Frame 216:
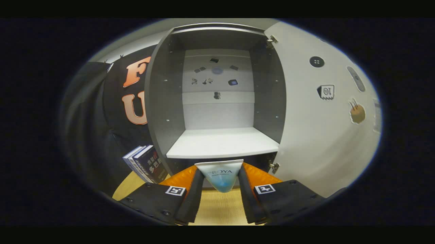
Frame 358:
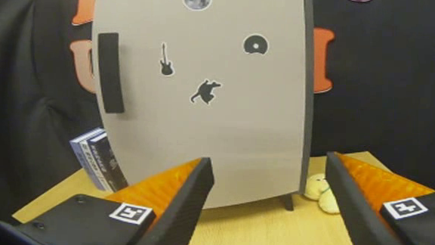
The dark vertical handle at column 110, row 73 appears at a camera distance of 35.1 centimetres.
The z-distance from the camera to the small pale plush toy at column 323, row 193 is 63.0 centimetres.
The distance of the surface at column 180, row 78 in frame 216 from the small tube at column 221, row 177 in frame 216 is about 51.8 centimetres.
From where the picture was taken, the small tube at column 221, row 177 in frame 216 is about 12.5 centimetres away.
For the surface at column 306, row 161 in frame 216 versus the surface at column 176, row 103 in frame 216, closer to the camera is the surface at column 306, row 161 in frame 216.
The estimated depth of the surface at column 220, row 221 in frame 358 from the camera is 63.3 centimetres.
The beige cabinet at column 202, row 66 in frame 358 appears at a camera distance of 38.3 centimetres.
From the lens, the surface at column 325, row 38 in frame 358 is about 80.9 centimetres away.
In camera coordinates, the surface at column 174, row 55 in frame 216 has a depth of 33.2 centimetres.
